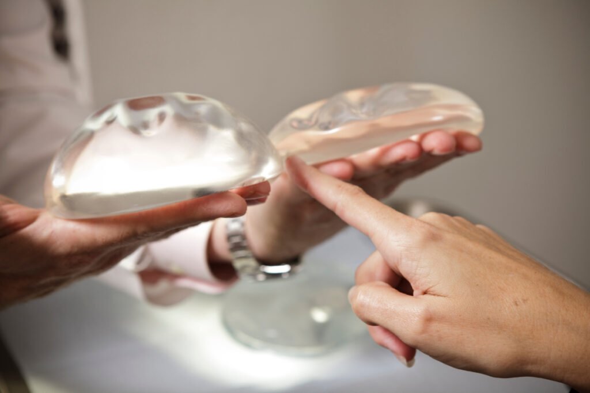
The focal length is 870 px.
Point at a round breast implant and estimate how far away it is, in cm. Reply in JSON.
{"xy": [156, 156], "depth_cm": 44.6}
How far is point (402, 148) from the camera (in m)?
0.547
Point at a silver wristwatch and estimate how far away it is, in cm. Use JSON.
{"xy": [249, 259], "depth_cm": 63.6}
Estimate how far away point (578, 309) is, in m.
0.443
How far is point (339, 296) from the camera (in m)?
0.603
